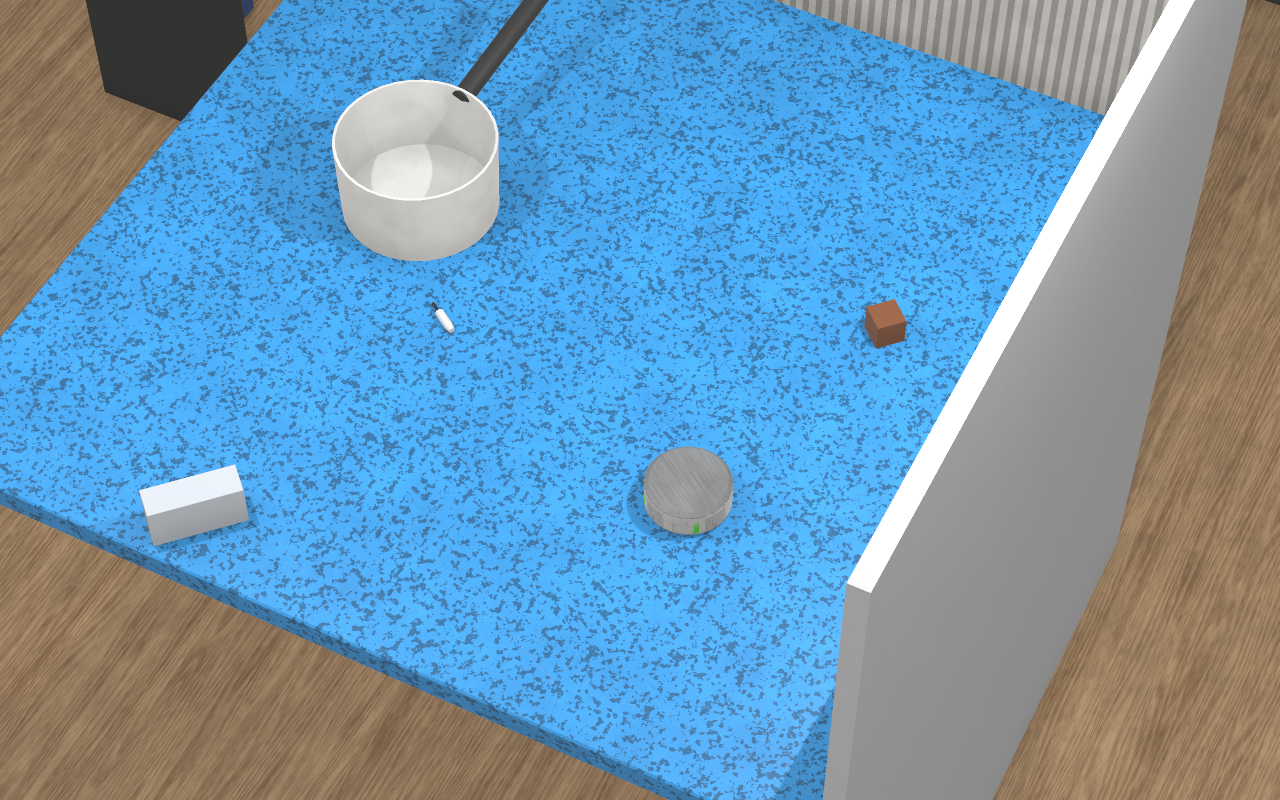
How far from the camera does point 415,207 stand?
2.774m

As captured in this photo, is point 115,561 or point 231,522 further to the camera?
point 115,561

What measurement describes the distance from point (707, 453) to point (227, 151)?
0.662 m

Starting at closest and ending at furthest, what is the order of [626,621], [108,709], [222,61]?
[626,621], [108,709], [222,61]

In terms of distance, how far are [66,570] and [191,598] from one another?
169mm

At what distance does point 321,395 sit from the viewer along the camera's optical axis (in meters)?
2.732

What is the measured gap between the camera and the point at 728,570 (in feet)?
8.542

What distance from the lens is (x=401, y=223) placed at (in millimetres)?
2795

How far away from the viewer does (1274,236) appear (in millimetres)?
3868

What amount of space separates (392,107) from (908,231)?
55.4 centimetres

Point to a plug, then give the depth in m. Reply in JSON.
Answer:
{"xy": [443, 318], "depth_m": 2.782}

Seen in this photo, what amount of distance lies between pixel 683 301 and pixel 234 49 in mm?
1425

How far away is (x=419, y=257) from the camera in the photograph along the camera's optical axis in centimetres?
283.7

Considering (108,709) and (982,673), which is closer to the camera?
(982,673)

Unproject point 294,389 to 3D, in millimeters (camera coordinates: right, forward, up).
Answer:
(-342, 2737, 10)

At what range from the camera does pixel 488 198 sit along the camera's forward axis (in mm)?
2831

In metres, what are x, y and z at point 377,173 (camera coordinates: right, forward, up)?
(-0.277, 2.912, 0.239)

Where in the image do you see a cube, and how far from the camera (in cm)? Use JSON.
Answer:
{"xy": [885, 323], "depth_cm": 275.2}

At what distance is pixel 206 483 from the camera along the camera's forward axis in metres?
2.604
